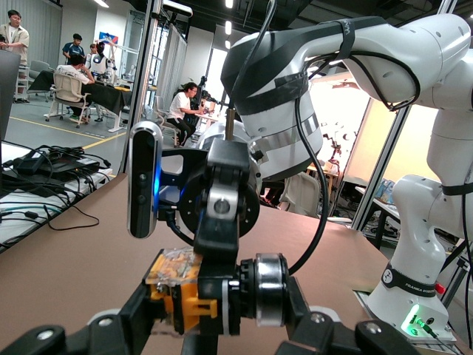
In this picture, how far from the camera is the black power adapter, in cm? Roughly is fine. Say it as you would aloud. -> one hundred four centimetres
